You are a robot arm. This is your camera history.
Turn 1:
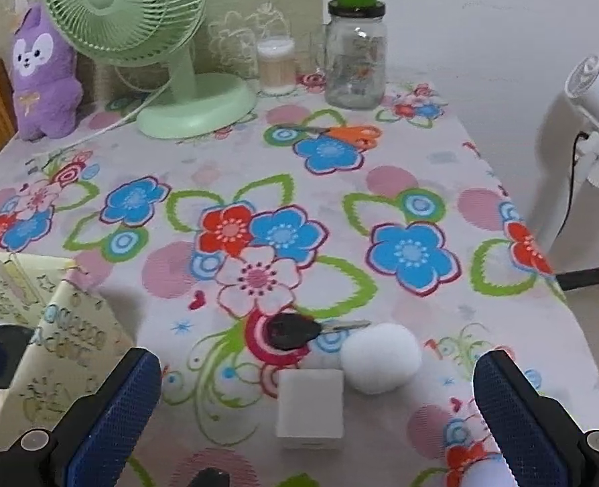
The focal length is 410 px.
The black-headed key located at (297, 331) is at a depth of twelve inches.
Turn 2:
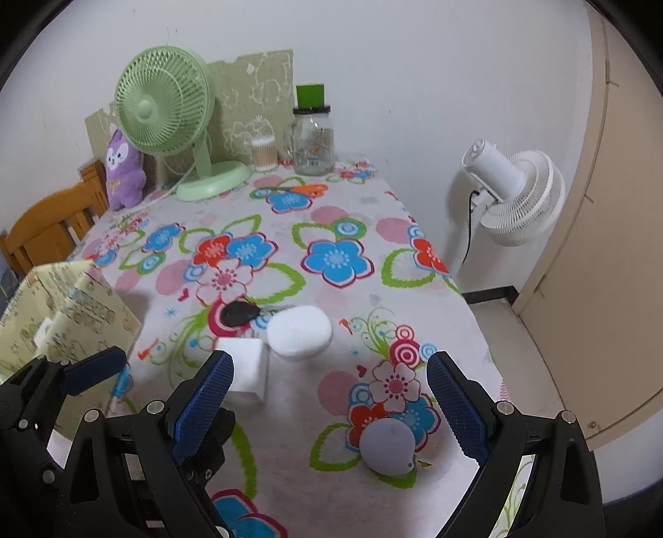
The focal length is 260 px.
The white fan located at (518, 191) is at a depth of eighteen inches.
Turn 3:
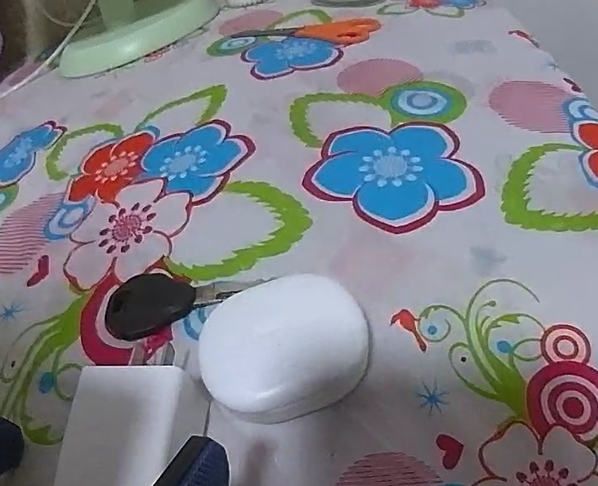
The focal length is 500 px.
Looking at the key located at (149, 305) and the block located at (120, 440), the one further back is the key.
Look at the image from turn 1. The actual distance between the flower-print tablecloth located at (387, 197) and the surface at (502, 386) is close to twelve inches.
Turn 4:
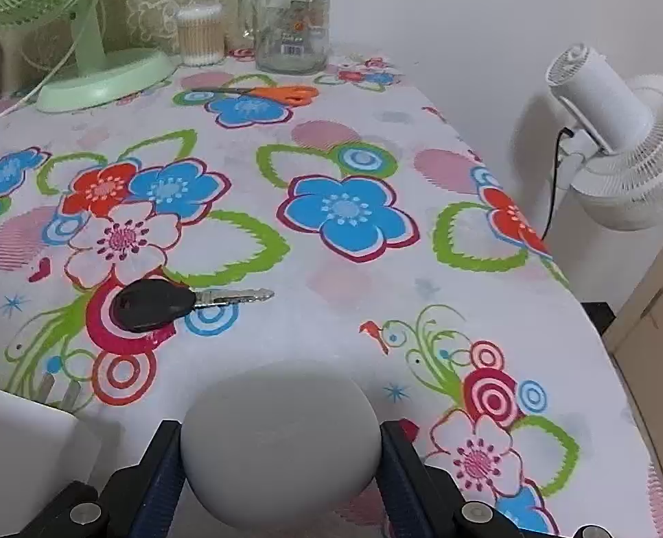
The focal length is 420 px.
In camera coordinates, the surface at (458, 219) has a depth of ten inches.
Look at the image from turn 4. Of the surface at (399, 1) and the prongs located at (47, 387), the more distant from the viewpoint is the surface at (399, 1).
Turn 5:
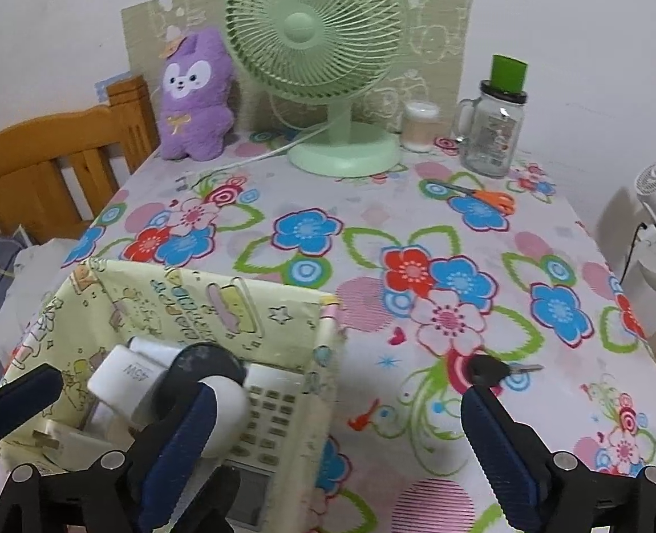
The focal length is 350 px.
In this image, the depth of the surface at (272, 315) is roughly eight inches.
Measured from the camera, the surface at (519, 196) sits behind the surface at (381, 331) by six inches.
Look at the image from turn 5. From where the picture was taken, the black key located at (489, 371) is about ten inches away.
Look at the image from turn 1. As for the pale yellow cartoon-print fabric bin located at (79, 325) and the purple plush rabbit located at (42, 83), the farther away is the purple plush rabbit.
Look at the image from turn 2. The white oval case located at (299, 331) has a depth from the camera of eight inches.
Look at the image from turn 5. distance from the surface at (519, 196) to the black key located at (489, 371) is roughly twelve inches
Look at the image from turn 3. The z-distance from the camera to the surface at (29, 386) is seven inches.
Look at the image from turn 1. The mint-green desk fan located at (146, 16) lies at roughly fourteen inches from the camera.
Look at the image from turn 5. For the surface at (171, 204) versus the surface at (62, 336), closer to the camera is the surface at (62, 336).
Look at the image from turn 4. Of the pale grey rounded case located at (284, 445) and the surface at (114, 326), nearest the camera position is the pale grey rounded case located at (284, 445).
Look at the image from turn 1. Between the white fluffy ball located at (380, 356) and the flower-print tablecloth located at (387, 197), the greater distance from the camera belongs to the flower-print tablecloth.
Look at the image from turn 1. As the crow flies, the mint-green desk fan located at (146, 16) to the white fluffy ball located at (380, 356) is fifteen inches.
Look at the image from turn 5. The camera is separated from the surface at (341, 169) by nineteen inches.
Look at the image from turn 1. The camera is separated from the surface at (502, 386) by four inches.
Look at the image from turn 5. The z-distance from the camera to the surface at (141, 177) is twenty inches.
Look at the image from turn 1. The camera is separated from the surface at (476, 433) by nine inches.
